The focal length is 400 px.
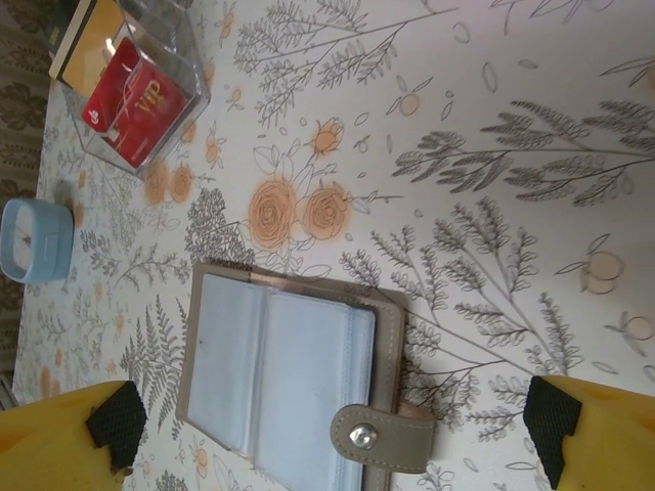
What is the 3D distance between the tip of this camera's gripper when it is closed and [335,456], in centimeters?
11.0

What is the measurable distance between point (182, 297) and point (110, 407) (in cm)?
21.4

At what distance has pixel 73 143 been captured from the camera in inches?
18.29

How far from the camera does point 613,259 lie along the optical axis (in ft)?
0.405

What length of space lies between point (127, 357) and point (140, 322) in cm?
3.9

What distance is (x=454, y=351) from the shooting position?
154mm

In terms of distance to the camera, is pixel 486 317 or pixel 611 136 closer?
pixel 611 136

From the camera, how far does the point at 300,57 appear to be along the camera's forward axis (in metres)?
0.222

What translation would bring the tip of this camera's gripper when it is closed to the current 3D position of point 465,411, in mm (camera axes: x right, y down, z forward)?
(50, 27, 57)

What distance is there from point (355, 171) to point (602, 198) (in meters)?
0.101

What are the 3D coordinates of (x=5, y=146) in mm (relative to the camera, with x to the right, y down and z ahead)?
(-473, -143, 575)

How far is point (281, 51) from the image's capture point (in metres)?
0.233

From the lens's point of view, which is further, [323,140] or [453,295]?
[323,140]

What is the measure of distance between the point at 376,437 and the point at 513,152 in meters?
0.115

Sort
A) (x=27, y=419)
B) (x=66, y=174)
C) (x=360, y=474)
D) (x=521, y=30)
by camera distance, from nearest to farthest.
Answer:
(x=27, y=419)
(x=521, y=30)
(x=360, y=474)
(x=66, y=174)

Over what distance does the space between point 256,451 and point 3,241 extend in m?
0.426

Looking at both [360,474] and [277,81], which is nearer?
[360,474]

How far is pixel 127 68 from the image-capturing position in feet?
0.902

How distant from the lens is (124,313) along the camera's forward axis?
0.345m

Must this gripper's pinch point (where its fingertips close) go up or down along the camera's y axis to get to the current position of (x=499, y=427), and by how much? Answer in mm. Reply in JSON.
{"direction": "down", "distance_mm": 29}

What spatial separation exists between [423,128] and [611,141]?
69 mm

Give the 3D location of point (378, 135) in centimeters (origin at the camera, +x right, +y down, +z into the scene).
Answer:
(2.2, -5.1, 18.5)

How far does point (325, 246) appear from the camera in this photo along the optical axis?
0.201m

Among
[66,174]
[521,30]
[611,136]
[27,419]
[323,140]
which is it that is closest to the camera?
[27,419]

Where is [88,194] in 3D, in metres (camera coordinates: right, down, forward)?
(-0.257, -0.054, 0.421)

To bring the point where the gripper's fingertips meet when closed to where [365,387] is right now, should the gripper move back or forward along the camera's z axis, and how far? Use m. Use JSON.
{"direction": "forward", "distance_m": 0.073}

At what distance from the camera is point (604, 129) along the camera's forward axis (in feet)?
0.417
